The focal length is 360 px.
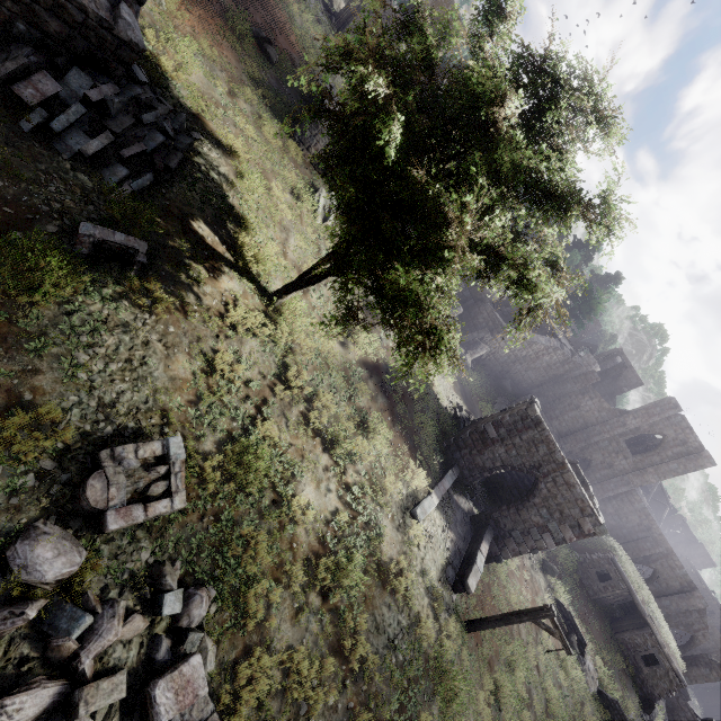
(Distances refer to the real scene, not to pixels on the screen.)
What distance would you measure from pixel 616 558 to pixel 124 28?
36558mm

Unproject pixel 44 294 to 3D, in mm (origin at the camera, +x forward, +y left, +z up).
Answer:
(6738, 5907, 1232)

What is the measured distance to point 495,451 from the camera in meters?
17.3

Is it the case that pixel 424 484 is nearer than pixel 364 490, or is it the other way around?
pixel 364 490

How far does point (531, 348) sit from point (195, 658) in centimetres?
3100

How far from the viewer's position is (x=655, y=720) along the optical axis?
24719 millimetres

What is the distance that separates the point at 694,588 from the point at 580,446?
1350 cm

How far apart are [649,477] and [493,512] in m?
22.9

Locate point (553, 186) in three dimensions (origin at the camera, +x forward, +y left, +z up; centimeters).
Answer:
(757, -406, 366)

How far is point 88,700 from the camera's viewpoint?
4719 millimetres

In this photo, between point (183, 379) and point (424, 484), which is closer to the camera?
point (183, 379)

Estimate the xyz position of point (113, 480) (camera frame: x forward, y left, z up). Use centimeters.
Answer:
(594, 407, -198)

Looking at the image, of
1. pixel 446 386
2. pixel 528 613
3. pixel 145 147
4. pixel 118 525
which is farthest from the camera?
pixel 446 386

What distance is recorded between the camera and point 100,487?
5840 mm

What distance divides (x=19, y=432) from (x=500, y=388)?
108ft

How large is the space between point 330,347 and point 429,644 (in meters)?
9.98

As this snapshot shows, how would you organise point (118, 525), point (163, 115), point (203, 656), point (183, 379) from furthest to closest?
point (163, 115), point (183, 379), point (203, 656), point (118, 525)

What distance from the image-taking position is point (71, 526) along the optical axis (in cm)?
573

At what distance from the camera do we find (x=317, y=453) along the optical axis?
36.7 feet

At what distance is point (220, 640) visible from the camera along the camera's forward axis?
6910 mm

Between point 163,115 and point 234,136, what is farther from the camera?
point 234,136

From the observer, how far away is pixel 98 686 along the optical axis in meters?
4.88

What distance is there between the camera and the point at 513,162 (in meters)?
7.19
